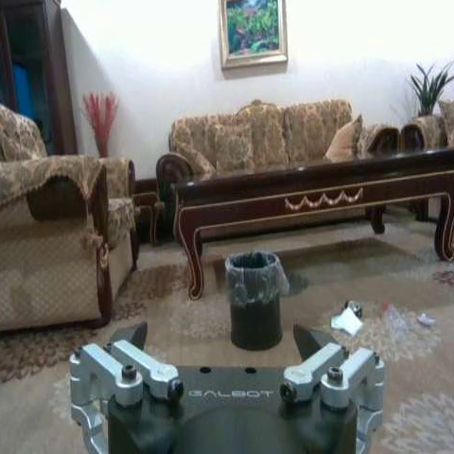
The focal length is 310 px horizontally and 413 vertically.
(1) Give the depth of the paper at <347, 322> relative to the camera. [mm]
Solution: Around 1284 millimetres.
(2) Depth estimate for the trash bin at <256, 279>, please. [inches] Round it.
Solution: It's roughly 47 inches from the lens.
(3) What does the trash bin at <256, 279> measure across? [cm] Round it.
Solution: It's about 20 centimetres across.
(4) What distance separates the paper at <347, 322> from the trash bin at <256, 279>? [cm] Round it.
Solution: Roughly 44 centimetres in a straight line.
